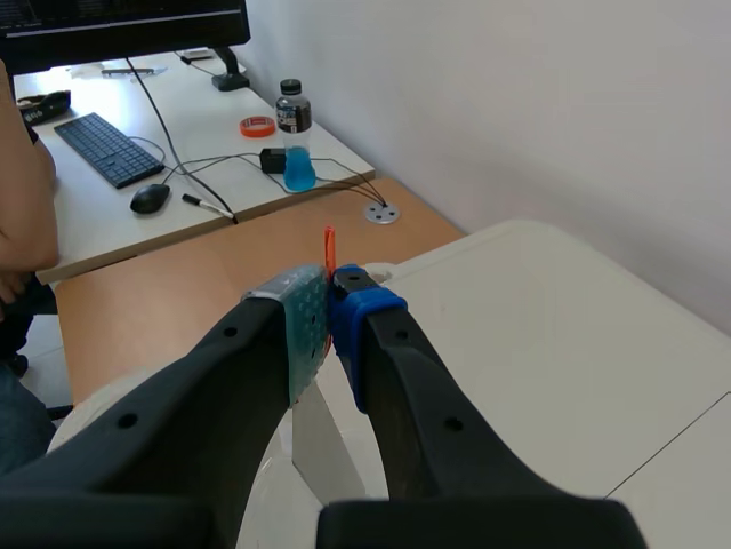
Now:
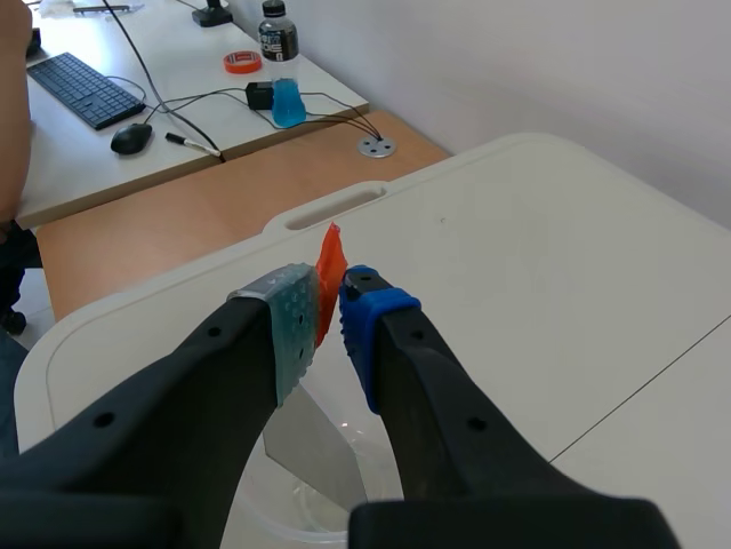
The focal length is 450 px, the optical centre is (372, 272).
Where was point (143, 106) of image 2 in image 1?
[162, 167]
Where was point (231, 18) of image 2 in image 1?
[248, 84]
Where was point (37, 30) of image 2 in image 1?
[67, 92]
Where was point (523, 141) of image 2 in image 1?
[519, 228]
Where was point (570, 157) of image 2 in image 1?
[562, 245]
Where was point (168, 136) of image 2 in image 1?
[185, 197]
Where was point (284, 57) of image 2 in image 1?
[298, 130]
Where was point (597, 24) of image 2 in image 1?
[586, 122]
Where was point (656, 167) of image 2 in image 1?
[642, 250]
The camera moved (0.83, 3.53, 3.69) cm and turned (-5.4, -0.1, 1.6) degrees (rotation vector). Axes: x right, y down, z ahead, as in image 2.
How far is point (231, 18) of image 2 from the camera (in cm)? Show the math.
Match in image 1: (248, 84)
Lens distortion: small
Corrected for the turn = (248, 84) rotated by (5.4, 0.1, -1.6) degrees = (237, 36)
Shift in y = 36 − 18 = 18 px
Pixels from centre = 36 − 272 = -236 px
Depth = (focal length × move down − pixels from centre × move ahead) / shift = (450 × 3.53 − (-236) × 3.69) / 18 = (1588.5 − (-870.84)) / 18 = 2459.34 / 18 = 136.6 cm
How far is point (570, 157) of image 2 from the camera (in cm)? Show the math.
Match in image 1: (562, 245)
Lens distortion: small
Corrected for the turn = (562, 245) rotated by (5.4, 0.1, -1.6) degrees = (564, 197)
Shift in y = 197 − 157 = 40 px
Pixels from centre = 197 − 272 = -75 px
Depth = (focal length × move down − pixels from centre × move ahead) / shift = (450 × 3.53 − (-75) × 3.69) / 40 = (1588.5 − (-276.75)) / 40 = 1865.25 / 40 = 46.6 cm
